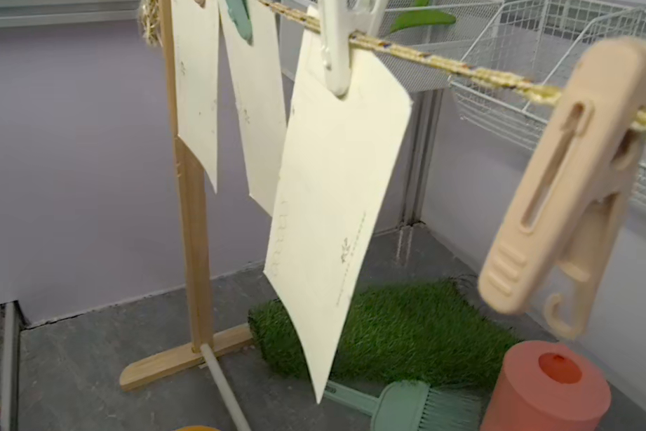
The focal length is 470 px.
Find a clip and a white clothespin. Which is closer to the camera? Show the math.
Clip: pixel (569, 201), depth ≈ 10.0 cm
White clothespin: pixel (341, 20), depth ≈ 18.0 cm
Compare the depths: 10.0 < 18.0
Answer: clip
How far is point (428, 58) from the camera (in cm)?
15.0
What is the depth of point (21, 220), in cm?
66.0
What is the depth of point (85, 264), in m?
0.727
